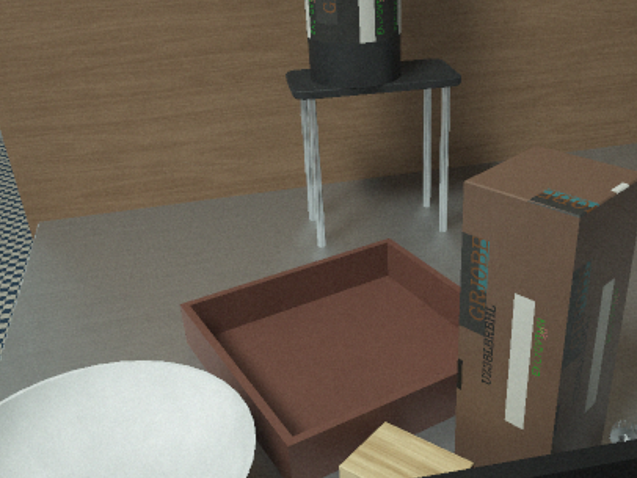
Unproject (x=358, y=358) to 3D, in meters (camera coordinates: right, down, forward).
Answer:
(0.032, 0.095, 0.581)

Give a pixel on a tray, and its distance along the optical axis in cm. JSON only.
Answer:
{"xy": [333, 353], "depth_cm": 58.9}

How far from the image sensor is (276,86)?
2.764 feet

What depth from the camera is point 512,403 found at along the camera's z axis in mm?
414

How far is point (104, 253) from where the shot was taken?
2.557 ft

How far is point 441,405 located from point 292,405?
0.359 feet

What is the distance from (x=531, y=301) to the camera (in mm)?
377

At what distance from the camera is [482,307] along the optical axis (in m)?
0.405

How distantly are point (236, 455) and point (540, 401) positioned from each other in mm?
192

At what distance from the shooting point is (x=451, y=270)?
0.700 meters

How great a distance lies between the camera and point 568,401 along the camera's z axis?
0.400m

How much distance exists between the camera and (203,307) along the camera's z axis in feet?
1.999

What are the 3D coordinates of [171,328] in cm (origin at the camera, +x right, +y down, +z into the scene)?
(-12.6, 7.8, 64.4)

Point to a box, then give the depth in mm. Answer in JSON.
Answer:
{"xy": [542, 303], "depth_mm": 372}

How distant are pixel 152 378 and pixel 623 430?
32.3cm
